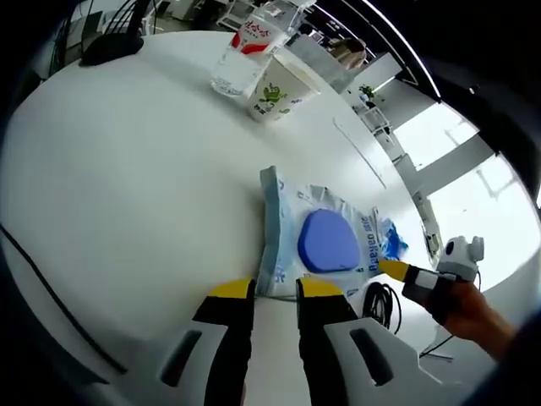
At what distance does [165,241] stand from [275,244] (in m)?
0.082

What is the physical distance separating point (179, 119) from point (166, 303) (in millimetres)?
154

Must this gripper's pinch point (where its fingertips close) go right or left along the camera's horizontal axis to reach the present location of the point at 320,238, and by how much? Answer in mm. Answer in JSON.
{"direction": "right", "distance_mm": 48}

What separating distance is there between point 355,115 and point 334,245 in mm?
880

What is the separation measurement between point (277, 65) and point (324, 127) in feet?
0.776

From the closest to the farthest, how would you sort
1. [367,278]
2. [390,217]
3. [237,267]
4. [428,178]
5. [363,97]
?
[237,267] → [367,278] → [390,217] → [428,178] → [363,97]

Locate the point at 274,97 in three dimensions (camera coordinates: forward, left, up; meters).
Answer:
(0.180, 0.002, 0.119)

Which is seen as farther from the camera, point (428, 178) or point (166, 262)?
point (428, 178)

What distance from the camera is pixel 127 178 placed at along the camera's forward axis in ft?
0.304

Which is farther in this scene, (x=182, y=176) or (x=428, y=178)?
(x=428, y=178)

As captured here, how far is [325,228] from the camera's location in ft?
0.606

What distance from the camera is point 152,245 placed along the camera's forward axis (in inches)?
3.56

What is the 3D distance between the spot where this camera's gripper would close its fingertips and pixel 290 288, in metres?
0.026

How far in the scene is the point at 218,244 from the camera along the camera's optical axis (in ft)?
0.396

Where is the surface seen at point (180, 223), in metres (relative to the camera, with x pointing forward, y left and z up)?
(0.109, 0.065, -0.015)

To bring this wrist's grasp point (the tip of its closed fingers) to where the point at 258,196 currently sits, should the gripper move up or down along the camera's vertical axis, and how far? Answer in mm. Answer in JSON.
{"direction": "up", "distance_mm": 55}

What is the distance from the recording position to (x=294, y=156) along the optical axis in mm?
230

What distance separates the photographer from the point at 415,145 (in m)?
2.756

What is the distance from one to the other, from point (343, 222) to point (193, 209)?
0.173 metres

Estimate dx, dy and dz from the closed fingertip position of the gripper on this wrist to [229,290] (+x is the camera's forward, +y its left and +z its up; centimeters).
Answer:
(-3.1, 2.5, -0.2)

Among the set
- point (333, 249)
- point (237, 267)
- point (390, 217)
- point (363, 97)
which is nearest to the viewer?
point (237, 267)

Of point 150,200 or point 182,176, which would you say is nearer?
point 150,200

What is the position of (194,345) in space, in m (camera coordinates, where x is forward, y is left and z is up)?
(0.048, 0.032, -0.057)

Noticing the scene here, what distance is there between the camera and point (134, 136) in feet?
0.344

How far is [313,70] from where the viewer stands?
768 millimetres

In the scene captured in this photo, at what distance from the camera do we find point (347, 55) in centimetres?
172.2

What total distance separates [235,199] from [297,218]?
0.062 meters
